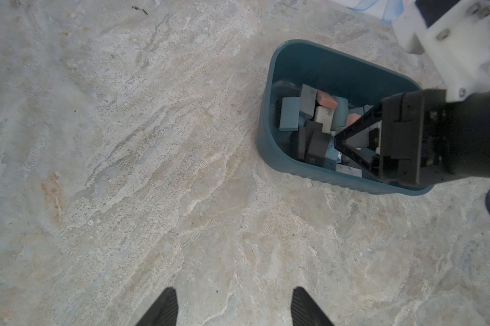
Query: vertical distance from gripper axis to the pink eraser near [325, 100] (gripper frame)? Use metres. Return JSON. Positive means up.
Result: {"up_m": 0.05}
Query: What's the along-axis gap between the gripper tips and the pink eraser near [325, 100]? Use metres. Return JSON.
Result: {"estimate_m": 0.25}
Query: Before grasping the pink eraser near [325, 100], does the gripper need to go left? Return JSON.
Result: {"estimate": false}
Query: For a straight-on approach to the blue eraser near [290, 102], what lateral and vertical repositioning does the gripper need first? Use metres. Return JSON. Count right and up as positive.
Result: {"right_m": 0.08, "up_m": 0.04}
